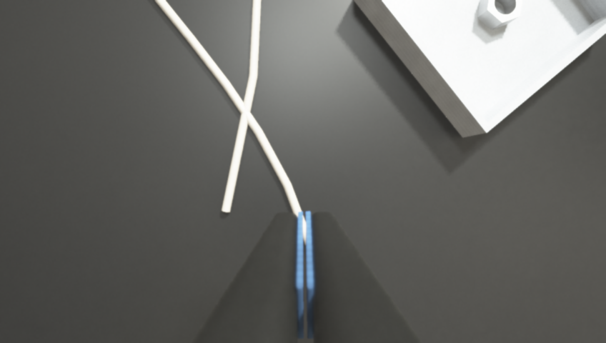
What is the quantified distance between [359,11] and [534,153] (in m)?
0.114

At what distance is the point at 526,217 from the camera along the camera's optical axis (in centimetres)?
16.9

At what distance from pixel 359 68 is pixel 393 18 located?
0.027 m

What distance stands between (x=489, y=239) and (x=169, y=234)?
15.8 centimetres

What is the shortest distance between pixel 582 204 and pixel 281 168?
0.155 meters

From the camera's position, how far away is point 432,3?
164 mm

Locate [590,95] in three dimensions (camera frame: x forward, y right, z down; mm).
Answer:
(171, 148, -39)

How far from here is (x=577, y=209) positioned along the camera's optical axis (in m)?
0.171

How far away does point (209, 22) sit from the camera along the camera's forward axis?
16.1cm

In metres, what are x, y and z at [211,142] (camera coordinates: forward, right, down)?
(0.161, -0.044, -0.014)

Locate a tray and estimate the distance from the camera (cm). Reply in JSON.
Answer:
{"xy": [484, 51], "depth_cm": 16.5}

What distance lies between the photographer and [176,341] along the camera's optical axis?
6.26 inches

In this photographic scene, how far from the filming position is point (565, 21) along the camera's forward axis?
16.8 cm

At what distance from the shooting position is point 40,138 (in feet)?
0.513

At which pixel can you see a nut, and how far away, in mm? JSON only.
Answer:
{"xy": [496, 18], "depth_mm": 157}

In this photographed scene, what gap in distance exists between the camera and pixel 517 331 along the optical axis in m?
0.168
